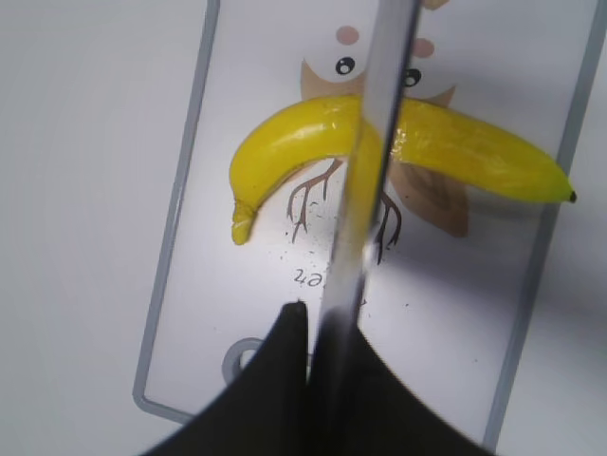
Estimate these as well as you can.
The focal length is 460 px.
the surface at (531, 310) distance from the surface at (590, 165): 8.5 cm.
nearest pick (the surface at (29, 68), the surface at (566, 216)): The surface at (566, 216).
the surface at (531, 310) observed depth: 26.3 cm.
